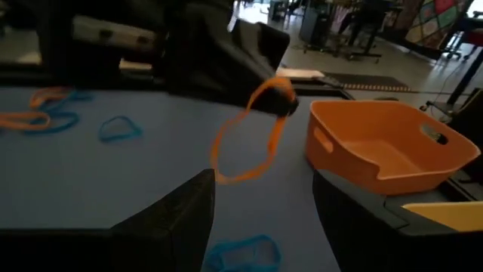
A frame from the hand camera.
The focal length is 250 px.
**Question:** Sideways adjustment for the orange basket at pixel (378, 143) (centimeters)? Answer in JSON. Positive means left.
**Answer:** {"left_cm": -23.0}

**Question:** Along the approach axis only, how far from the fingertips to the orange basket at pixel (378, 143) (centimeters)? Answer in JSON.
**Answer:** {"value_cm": 30.6}

